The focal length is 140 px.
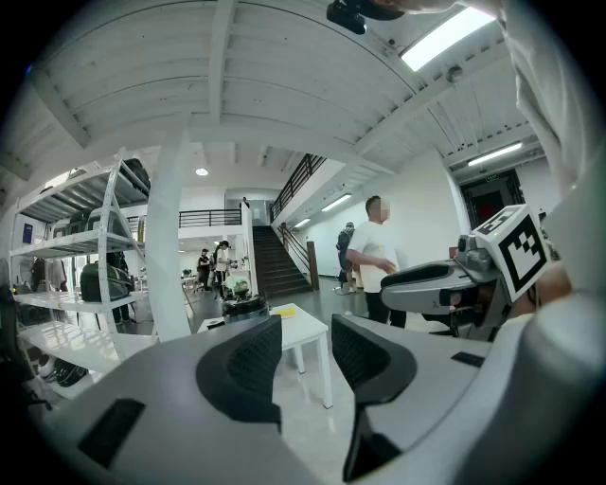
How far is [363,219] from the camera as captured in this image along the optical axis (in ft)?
11.893

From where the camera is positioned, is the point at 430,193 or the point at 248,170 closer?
the point at 430,193

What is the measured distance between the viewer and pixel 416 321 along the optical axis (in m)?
1.648

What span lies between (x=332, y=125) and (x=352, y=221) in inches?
106.60

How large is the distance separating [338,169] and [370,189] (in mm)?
1369

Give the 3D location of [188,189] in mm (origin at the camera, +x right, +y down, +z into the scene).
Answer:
(-5869, -2780, 5782)

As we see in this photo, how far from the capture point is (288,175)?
775.5 cm

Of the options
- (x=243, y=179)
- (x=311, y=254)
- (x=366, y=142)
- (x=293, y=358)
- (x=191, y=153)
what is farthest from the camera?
(x=243, y=179)

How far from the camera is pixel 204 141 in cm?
128.6

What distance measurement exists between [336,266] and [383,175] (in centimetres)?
304.7

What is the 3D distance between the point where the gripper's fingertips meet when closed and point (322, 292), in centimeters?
341.8

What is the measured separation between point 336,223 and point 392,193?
2053 millimetres

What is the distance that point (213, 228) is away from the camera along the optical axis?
622.9 cm

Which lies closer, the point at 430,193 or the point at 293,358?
the point at 293,358

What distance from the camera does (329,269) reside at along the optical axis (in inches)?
200.23

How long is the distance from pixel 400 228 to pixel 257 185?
271.58 inches

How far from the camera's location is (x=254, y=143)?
1542 mm

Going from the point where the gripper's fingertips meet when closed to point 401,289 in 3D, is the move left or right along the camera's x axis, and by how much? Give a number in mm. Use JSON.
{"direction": "right", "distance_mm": 99}

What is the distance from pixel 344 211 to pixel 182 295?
166.87 inches

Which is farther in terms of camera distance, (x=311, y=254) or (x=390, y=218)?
(x=311, y=254)

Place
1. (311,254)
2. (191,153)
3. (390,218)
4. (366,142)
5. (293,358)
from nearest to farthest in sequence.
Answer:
(293,358)
(366,142)
(390,218)
(311,254)
(191,153)

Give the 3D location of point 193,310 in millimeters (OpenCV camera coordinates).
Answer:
(-2515, 1470, 2576)

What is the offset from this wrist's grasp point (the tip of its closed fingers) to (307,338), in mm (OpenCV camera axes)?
(2, 482, 623)

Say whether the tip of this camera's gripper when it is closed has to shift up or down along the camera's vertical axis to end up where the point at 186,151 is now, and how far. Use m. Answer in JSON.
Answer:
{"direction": "up", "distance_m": 1.056}

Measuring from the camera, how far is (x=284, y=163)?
272.25 inches

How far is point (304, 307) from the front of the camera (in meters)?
2.548

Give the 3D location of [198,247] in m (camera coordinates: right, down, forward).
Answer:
(-5.175, 0.131, 5.986)
